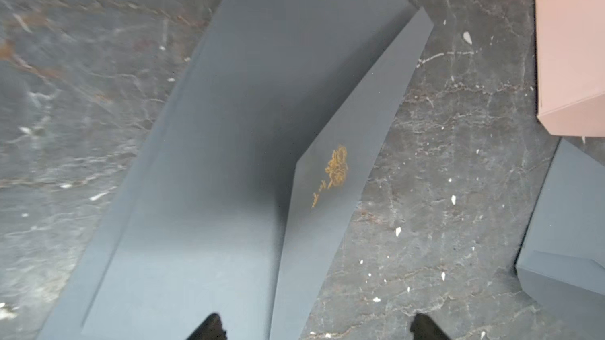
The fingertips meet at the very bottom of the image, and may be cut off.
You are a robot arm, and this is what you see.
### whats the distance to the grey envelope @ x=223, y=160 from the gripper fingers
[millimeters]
88

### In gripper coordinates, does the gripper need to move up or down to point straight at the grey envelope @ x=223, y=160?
up

